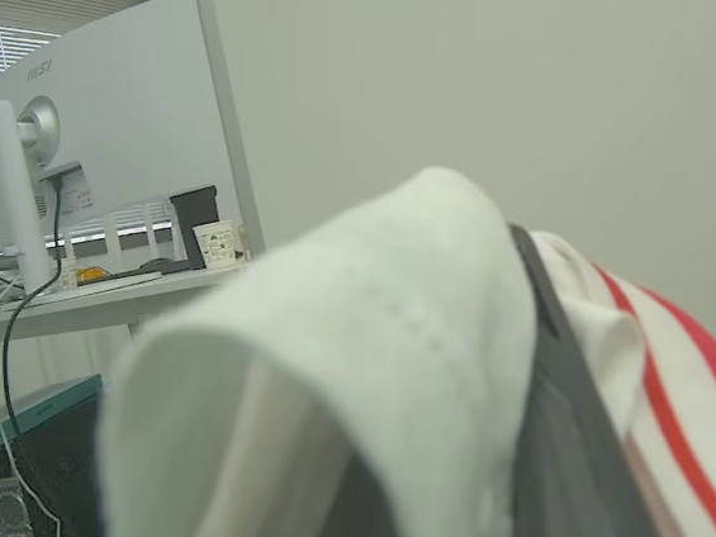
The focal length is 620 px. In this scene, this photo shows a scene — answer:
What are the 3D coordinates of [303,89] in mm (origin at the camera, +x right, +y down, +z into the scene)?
(-53, -176, 622)

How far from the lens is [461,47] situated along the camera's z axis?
0.532 meters

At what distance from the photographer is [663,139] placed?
0.459 m

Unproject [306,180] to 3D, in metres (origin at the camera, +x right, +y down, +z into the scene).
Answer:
(-0.050, -0.088, 0.643)

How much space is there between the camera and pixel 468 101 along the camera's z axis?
1.774ft

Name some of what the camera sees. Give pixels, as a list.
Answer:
- monitor (109, 109)

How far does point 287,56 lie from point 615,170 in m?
0.341

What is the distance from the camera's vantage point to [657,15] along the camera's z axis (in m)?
0.441

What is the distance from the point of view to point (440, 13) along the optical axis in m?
0.534

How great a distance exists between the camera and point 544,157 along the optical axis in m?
0.515

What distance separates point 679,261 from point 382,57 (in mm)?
326

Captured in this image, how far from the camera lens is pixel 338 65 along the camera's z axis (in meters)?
0.597

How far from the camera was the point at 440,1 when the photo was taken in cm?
53.2
